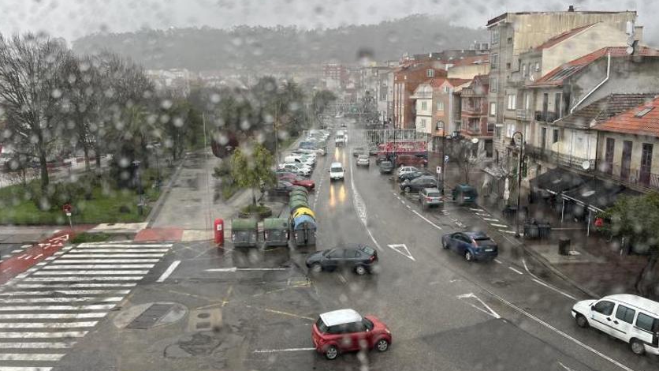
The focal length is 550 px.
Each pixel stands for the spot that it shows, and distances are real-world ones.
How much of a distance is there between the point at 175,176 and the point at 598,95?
30.6 metres

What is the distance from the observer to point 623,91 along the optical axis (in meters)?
28.6

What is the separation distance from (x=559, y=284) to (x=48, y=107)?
106ft

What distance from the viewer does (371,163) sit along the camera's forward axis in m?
54.9

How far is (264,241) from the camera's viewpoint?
76.2 feet

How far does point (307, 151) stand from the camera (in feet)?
189

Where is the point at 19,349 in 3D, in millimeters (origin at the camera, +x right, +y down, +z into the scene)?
(-7571, 3993, 13380)

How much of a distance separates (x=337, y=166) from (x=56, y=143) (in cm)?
2044

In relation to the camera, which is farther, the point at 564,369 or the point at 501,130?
the point at 501,130

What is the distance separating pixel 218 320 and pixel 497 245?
1255cm

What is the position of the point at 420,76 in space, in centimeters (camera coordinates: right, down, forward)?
(1265, -1517, 7620)

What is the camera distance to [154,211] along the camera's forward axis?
2998 centimetres

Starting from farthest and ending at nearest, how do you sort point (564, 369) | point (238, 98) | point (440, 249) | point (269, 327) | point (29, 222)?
point (238, 98), point (29, 222), point (440, 249), point (269, 327), point (564, 369)

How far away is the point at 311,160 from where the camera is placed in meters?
51.1

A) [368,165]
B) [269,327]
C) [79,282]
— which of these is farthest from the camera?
[368,165]

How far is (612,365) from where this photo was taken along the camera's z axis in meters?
12.0

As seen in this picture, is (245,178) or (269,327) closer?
(269,327)

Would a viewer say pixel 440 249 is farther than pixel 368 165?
No

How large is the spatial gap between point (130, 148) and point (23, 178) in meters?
7.20

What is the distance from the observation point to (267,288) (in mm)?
17560

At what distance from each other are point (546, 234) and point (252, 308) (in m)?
13.7

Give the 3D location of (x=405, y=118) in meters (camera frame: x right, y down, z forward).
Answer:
(10.57, -9.25, 76.19)

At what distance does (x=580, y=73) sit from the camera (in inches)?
1112
